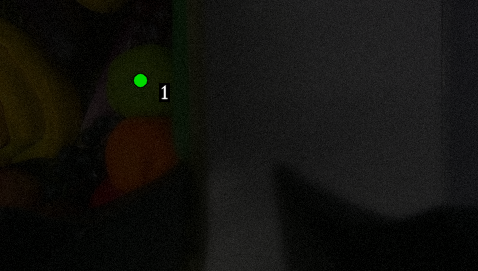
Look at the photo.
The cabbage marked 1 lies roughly 0.094 meters from the fingertips.
